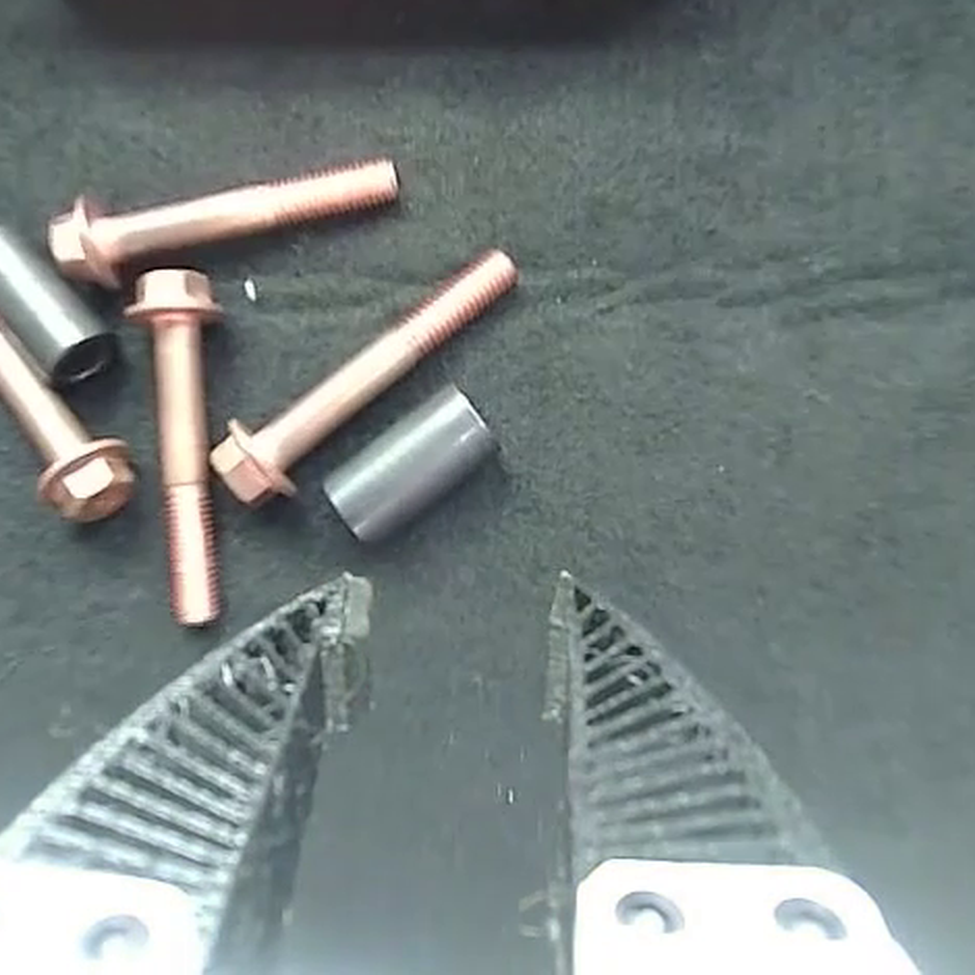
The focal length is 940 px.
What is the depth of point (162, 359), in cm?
20.8
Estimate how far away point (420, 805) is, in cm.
20.1
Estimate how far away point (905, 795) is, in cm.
18.6
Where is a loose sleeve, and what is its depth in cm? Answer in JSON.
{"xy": [409, 463], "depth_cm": 19.6}
